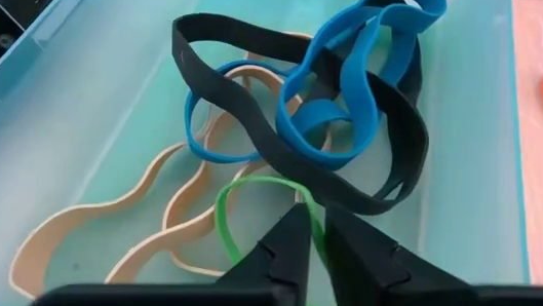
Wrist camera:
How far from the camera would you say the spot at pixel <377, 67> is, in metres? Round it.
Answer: The depth is 0.20 metres.
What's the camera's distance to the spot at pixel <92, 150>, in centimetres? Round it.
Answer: The spot at pixel <92, 150> sits about 18 centimetres away.
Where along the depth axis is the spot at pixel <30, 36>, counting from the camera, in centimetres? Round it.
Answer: I'd estimate 20 centimetres.
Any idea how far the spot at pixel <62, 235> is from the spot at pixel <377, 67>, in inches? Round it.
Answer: Around 7 inches, point to point.
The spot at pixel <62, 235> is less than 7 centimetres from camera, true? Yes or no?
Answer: no
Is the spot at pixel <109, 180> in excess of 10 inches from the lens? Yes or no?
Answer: no
